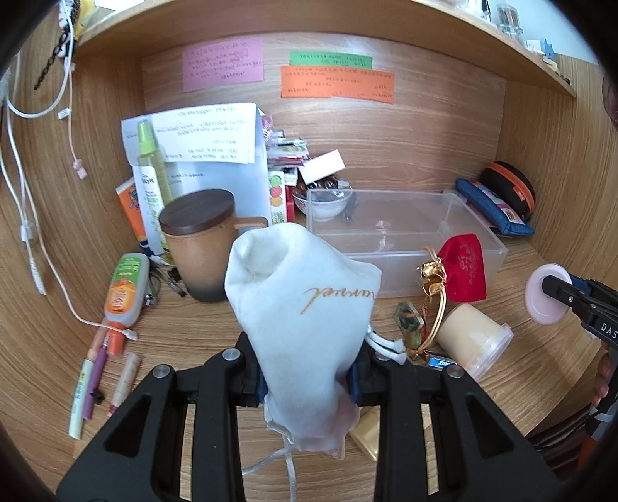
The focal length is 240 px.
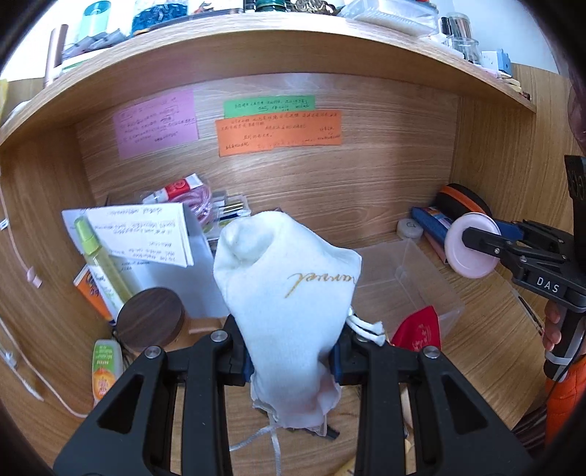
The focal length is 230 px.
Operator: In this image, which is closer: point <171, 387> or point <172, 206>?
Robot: Point <171, 387>
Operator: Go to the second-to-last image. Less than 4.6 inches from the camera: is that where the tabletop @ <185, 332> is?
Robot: Nope
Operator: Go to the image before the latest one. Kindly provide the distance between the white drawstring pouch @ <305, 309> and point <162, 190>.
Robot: Approximately 11.5 inches
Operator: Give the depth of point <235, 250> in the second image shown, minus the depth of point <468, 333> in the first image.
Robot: -3.7 inches
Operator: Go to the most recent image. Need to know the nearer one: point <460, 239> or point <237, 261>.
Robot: Point <237, 261>
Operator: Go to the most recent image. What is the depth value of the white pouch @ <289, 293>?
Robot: Approximately 2.9 inches
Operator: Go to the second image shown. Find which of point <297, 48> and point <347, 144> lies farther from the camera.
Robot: Point <347, 144>
